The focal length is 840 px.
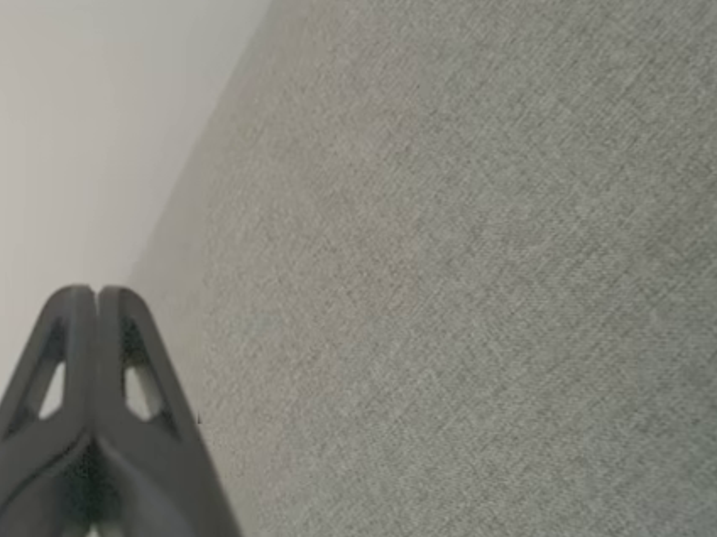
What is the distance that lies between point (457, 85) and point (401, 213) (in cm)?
4.1

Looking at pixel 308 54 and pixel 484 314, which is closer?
pixel 484 314

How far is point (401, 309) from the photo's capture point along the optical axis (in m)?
0.260

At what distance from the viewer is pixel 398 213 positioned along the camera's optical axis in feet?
0.887

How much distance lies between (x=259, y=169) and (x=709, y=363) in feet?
0.679

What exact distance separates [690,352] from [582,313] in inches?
1.01

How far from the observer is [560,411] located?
212 mm

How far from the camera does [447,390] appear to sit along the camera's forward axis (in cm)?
24.0

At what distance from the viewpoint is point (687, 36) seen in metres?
0.203

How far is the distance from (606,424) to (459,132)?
9.0cm

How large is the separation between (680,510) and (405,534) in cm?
7.7

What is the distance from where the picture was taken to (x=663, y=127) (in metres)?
0.203

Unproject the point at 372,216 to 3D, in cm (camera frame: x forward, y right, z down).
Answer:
(28.0, 0.4, -1.6)

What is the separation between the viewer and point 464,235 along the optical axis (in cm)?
24.5

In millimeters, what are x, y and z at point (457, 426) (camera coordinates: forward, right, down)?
(235, 23, 39)

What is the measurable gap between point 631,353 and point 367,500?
3.57 inches

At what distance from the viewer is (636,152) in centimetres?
20.7

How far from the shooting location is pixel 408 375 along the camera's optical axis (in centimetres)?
25.3

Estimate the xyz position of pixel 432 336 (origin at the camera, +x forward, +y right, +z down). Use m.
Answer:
(0.248, 0.018, 0.018)
